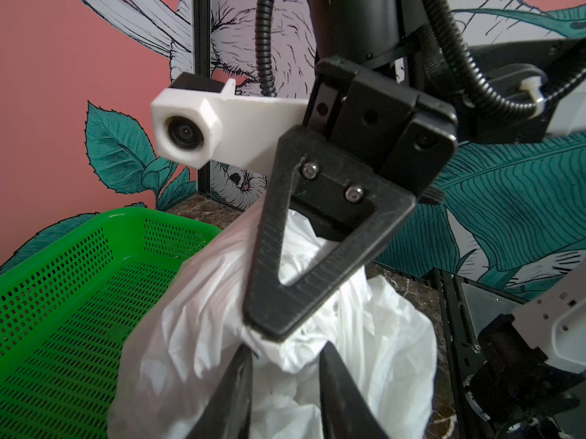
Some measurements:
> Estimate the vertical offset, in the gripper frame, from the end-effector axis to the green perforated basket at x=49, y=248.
down: 0.125 m
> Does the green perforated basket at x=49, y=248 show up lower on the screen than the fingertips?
no
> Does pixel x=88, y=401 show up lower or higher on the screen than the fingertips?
lower
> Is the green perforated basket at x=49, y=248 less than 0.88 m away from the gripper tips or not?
yes
